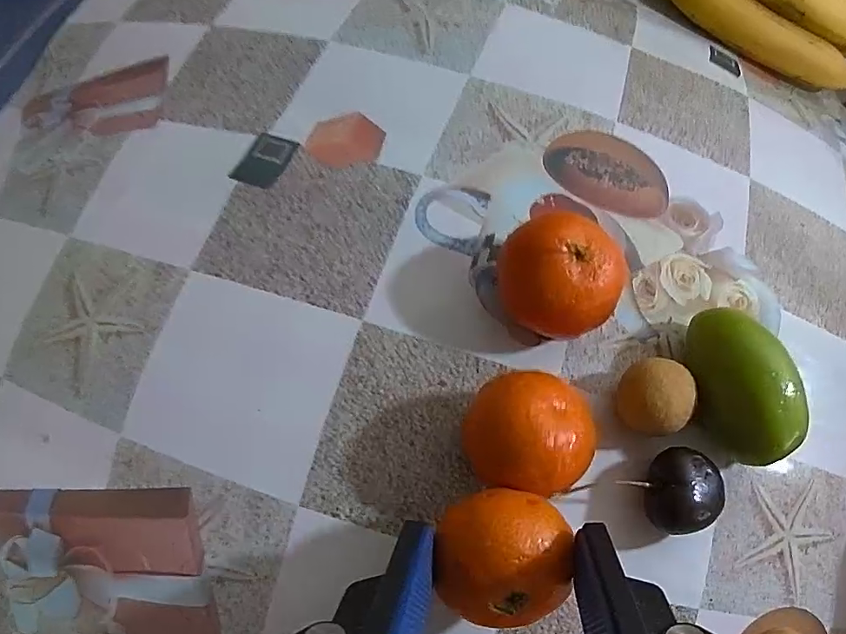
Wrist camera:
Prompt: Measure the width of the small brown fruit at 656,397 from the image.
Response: 2.6 centimetres

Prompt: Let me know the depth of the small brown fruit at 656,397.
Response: 15.3 centimetres

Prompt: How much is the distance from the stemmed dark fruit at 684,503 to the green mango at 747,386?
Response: 4.0 centimetres

